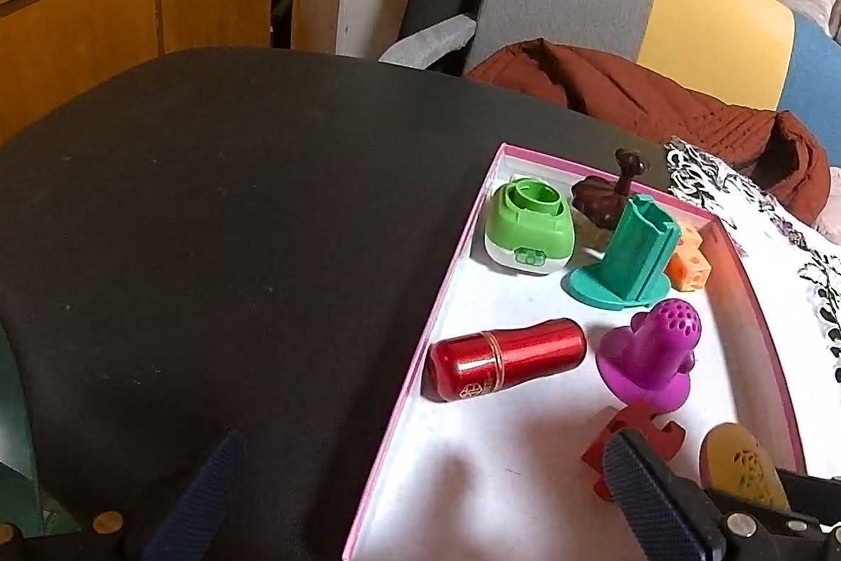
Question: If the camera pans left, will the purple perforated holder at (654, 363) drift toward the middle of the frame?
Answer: No

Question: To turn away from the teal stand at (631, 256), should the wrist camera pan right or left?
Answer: Left

